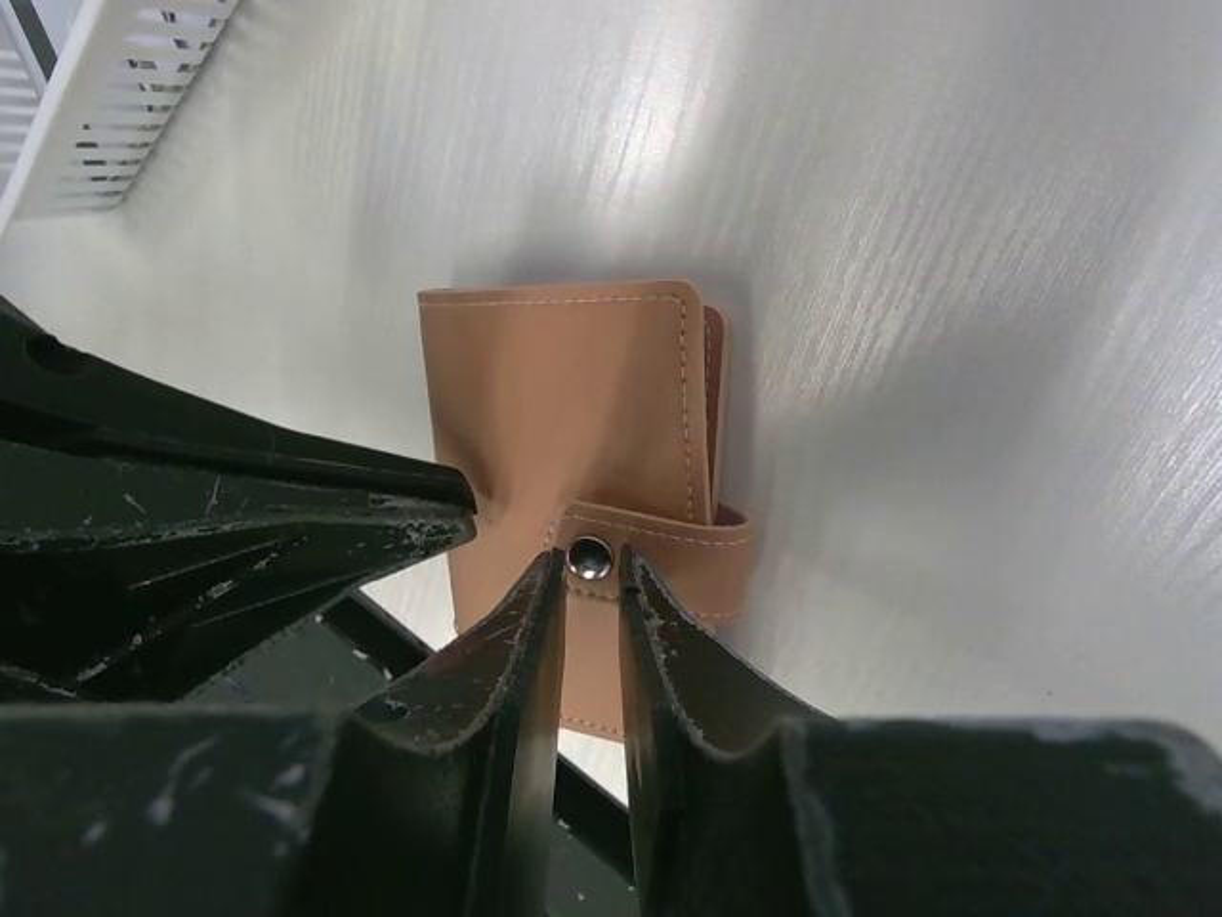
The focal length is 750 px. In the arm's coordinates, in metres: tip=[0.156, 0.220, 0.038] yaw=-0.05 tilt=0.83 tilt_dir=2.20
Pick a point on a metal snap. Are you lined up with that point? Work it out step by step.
Metal snap: at (589, 558)
Going straight down, the gripper lands at: (616, 553)
Error right in the picture ≈ -0.007 m
Error up in the picture ≈ -0.003 m
Picture right, in the arm's axes = (cos(yaw), sin(yaw)) = (cos(-0.05), sin(-0.05)) = (0.999, -0.050)
Picture up, in the arm's axes = (-sin(yaw), cos(yaw)) = (0.050, 0.999)
Move = error right · picture right + error up · picture up = -0.007 · (0.999, -0.050) + (-0.003) · (0.050, 0.999) = (-0.007, -0.003) m
Goal = tip + move = (0.156, 0.220) + (-0.007, -0.003) = (0.149, 0.217) m
Length of the move = √((-0.007)² + (-0.003)²) = 0.008 m
Lined up (within 0.02 m)? 0.008 < 0.02, so yes
